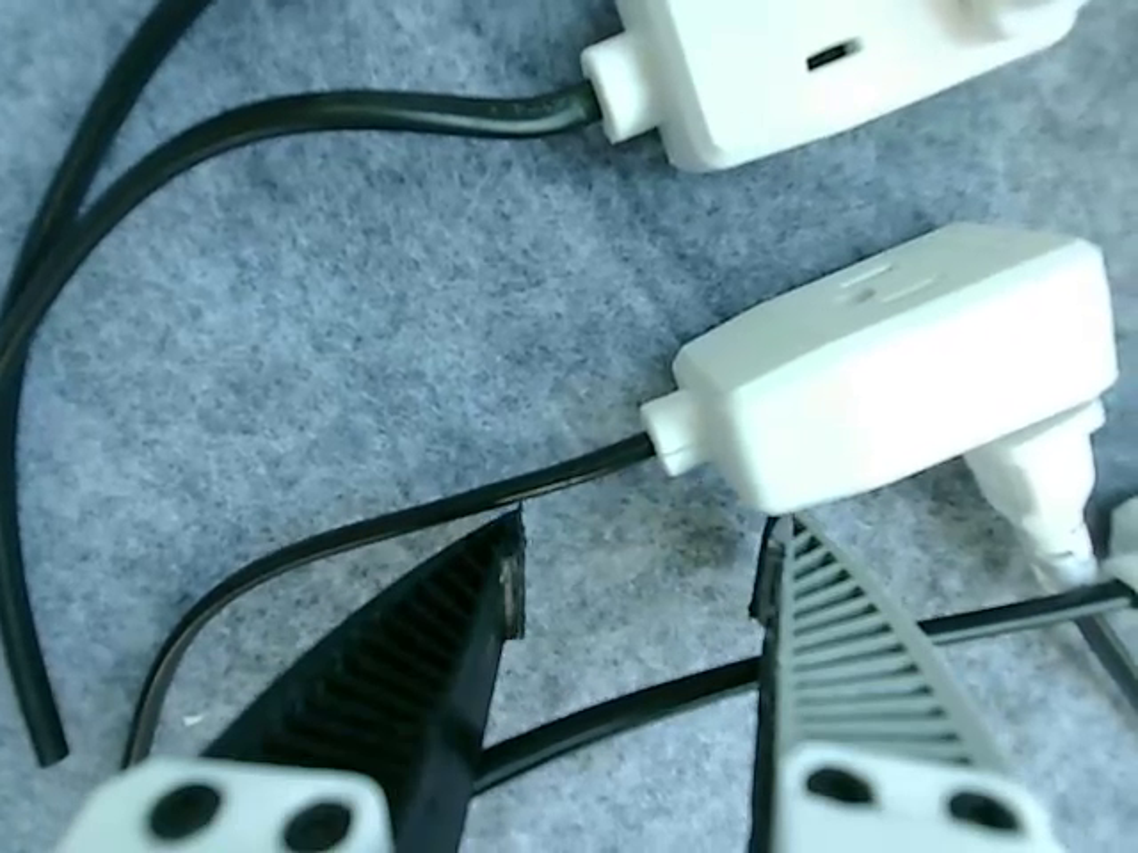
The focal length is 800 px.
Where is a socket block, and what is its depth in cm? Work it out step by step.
Location: (907, 365)
Opposite edges: (662, 462), (1104, 276)
Apparent span = √((1104 - 662)² + (462 - 276)²) = 480 px
Real span ≈ 5.6 cm
Distance = focal length × real span / apparent span = 800 × 5.6 / 480 = 9.3 cm
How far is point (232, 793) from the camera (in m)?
0.07
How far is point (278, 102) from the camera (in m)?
0.09
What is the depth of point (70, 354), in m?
0.12
